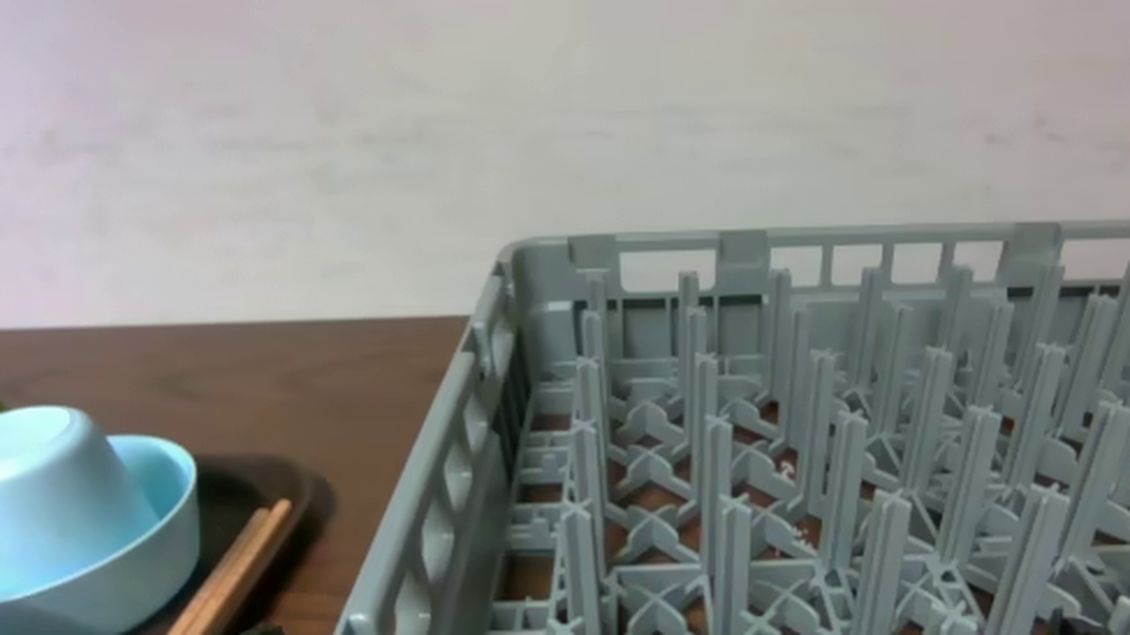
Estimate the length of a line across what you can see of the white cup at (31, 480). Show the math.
Real size ≈ 7.2 cm
Edges: (5, 413), (68, 575)
Size in the image = sqrt((68 - 5)^2 + (575 - 413)^2) = 174 px
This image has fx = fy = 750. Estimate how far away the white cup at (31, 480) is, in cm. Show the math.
Depth = focal length * real size / size in the image = 750 * 7.2 / 174 = 31.0 cm
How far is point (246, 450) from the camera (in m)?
0.451
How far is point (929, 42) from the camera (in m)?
0.508
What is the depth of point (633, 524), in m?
0.359
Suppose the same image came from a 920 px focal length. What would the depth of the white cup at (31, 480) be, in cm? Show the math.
Depth = focal length * real size / size in the image = 920 * 7.2 / 174 = 38.1 cm
